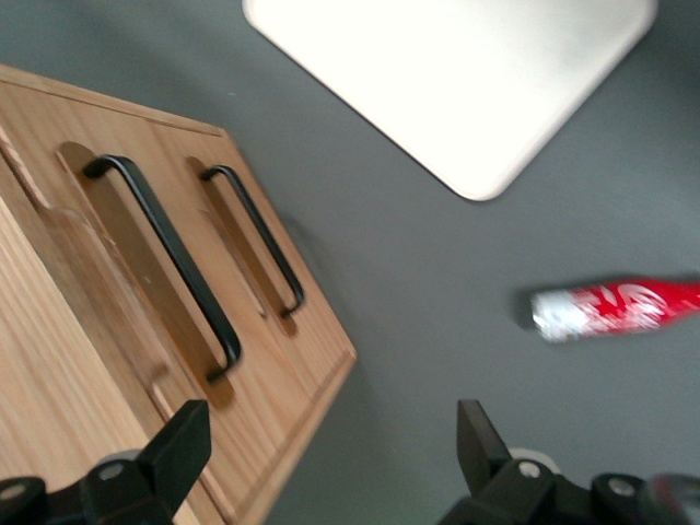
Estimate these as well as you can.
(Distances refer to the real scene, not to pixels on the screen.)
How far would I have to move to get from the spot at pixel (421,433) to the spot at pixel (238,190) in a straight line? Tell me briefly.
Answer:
Straight line: 39.7 cm.
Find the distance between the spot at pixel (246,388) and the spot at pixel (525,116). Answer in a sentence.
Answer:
I get 40.3 cm.
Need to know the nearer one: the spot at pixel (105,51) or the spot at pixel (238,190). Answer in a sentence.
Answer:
The spot at pixel (238,190) is the nearer one.
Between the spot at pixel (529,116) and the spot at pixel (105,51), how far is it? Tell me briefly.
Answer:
Approximately 54.8 cm.
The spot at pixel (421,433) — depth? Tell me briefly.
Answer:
About 56.9 cm from the camera.
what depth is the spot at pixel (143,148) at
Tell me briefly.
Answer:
35.6 cm from the camera.
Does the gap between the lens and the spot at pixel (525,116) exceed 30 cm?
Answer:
yes
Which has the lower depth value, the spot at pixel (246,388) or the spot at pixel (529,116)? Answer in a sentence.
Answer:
It's the spot at pixel (246,388).
